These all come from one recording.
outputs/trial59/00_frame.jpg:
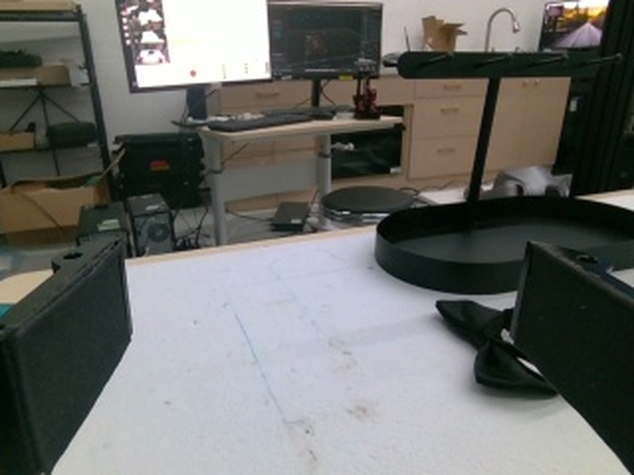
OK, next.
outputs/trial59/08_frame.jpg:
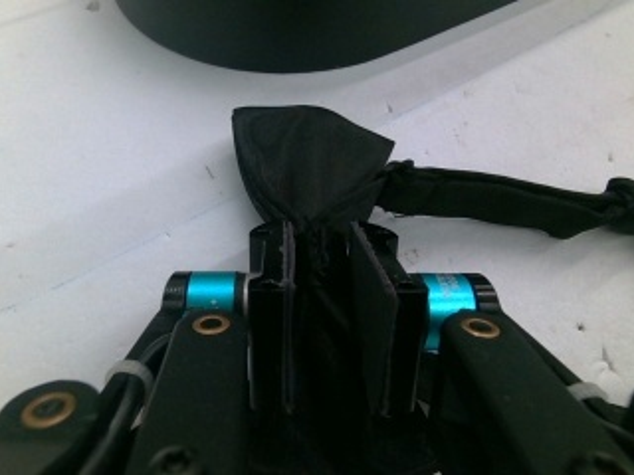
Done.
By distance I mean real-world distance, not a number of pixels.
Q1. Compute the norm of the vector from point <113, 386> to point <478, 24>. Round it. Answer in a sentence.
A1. The 3D distance between point <113, 386> and point <478, 24> comes to 0.2 m.

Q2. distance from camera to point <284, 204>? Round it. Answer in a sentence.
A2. Looking through the camera, point <284, 204> is about 0.1 m away.

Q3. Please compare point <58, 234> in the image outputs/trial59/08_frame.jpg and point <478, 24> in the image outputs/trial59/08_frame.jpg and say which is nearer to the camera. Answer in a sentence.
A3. Of point <478, 24> in the image outputs/trial59/08_frame.jpg and point <58, 234> in the image outputs/trial59/08_frame.jpg, the one nearer the lens is point <58, 234> in the image outputs/trial59/08_frame.jpg.

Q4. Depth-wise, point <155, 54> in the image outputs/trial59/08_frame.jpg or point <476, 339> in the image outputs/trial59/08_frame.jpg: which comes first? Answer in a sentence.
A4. Of point <155, 54> in the image outputs/trial59/08_frame.jpg and point <476, 339> in the image outputs/trial59/08_frame.jpg, the camera is closer to point <476, 339> in the image outputs/trial59/08_frame.jpg.

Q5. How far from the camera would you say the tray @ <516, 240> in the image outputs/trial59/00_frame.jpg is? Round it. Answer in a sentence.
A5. Seen from the camera, the tray @ <516, 240> in the image outputs/trial59/00_frame.jpg lies at a depth of 0.5 m.

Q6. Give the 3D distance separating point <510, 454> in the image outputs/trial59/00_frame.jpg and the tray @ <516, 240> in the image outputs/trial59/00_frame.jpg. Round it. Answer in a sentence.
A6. The 3D distance between point <510, 454> in the image outputs/trial59/00_frame.jpg and the tray @ <516, 240> in the image outputs/trial59/00_frame.jpg comes to 0.3 m.

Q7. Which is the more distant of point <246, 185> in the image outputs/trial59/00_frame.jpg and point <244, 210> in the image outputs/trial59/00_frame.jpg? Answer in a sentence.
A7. Between point <246, 185> in the image outputs/trial59/00_frame.jpg and point <244, 210> in the image outputs/trial59/00_frame.jpg, the one lying at greater depth is point <244, 210> in the image outputs/trial59/00_frame.jpg.

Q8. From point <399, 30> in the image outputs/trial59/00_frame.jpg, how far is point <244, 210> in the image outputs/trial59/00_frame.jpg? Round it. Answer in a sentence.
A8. Measured point to point, point <399, 30> in the image outputs/trial59/00_frame.jpg and point <244, 210> in the image outputs/trial59/00_frame.jpg are 1.8 m apart.

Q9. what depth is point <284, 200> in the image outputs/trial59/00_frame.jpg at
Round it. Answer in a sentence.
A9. The distance from the camera to point <284, 200> in the image outputs/trial59/00_frame.jpg comes out to 2.8 m.

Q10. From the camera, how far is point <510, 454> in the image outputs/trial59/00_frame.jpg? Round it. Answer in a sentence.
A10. In camera coordinates, point <510, 454> in the image outputs/trial59/00_frame.jpg has a depth of 0.2 m.

